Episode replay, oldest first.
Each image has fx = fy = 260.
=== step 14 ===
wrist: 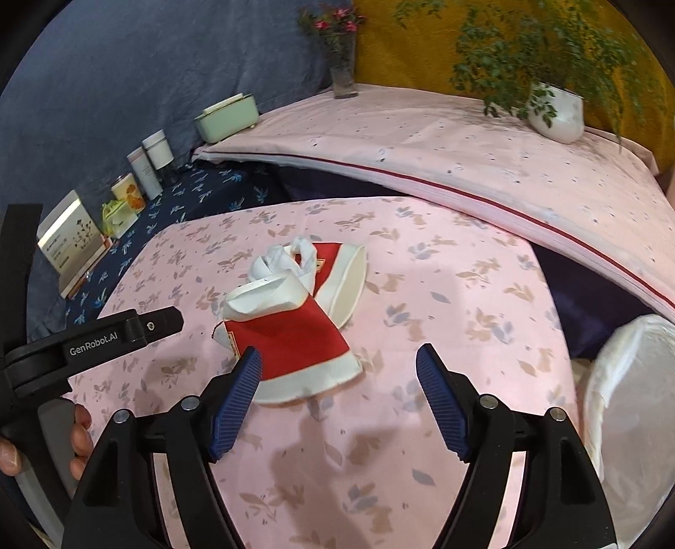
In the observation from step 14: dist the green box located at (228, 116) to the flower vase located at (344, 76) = 47 centimetres.
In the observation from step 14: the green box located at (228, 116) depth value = 62 centimetres.
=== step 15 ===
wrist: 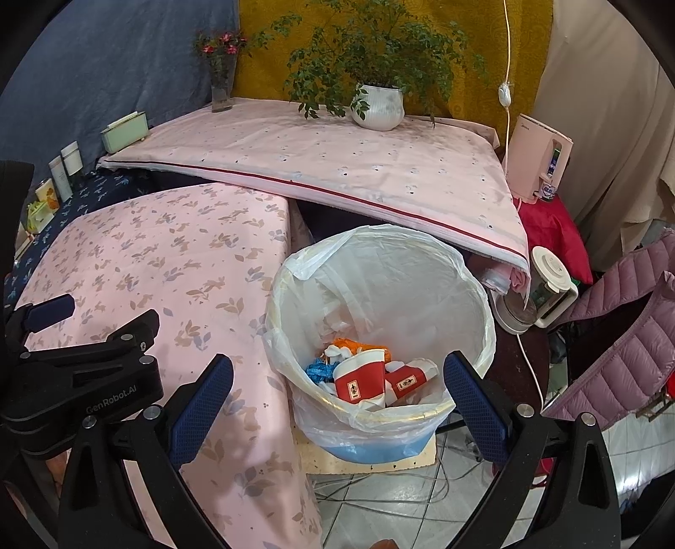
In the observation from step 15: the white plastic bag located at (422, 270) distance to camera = 36 centimetres.
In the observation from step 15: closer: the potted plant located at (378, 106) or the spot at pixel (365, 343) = The spot at pixel (365, 343).
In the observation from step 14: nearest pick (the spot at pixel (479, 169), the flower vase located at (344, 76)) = The spot at pixel (479, 169).
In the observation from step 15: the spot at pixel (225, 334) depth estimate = 25 centimetres.
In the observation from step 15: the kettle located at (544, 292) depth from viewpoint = 47 centimetres.
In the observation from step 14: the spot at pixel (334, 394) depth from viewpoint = 19 centimetres.
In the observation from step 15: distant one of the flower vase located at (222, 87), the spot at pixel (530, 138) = The flower vase located at (222, 87).
